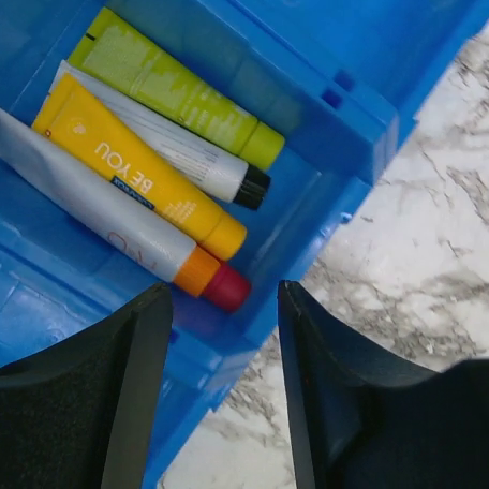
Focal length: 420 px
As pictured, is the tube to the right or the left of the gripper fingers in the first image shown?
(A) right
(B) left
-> B
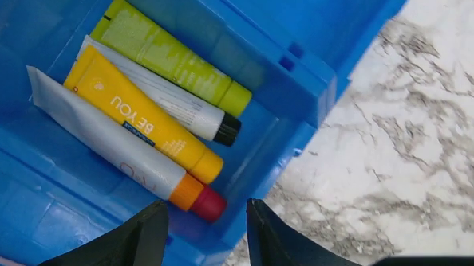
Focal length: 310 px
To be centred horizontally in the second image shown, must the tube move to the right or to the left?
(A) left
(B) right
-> B
